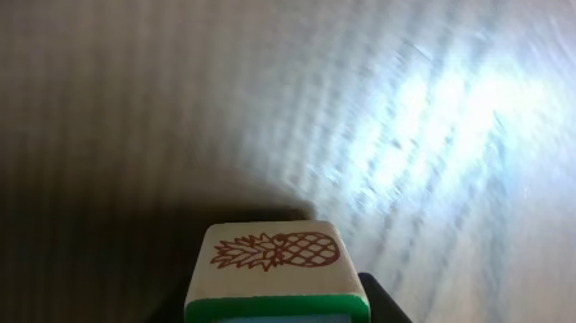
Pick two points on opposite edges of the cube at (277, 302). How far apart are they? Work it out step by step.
Actual span ~ 3.1 cm
Edge pixels: (186, 302), (367, 302)
Span in the image = 367 - 186 = 181 px
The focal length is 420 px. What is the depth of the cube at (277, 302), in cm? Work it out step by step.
Distance from the camera = focal length * actual span / span in the image = 420 * 3.1 / 181 = 7.2 cm
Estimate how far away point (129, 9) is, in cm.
8.3
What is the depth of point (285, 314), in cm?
7.1
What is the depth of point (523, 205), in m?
0.112
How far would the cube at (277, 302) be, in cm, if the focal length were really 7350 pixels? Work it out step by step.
Distance from the camera = focal length * actual span / span in the image = 7350 * 3.1 / 181 = 125.9 cm
